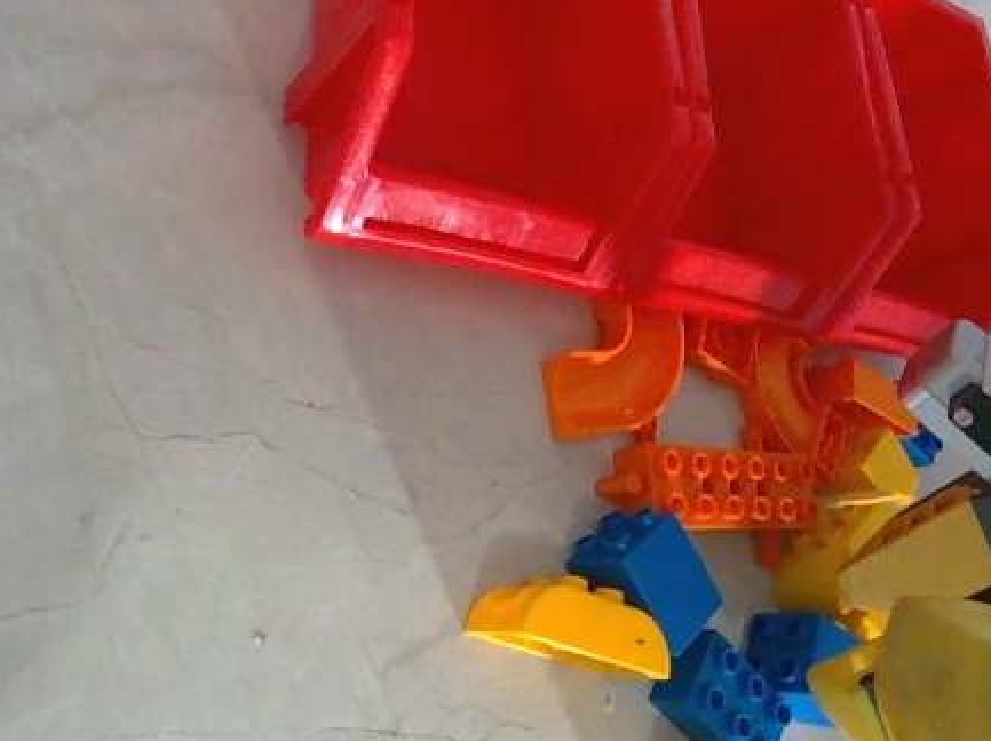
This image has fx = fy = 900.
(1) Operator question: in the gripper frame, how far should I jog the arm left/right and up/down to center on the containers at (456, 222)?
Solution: Right 1.2 cm, down 3.2 cm
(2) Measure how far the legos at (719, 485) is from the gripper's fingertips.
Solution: About 28.9 cm
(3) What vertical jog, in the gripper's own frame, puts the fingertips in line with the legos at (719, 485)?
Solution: Down 14.6 cm
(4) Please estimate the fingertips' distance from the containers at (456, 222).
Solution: About 21.4 cm
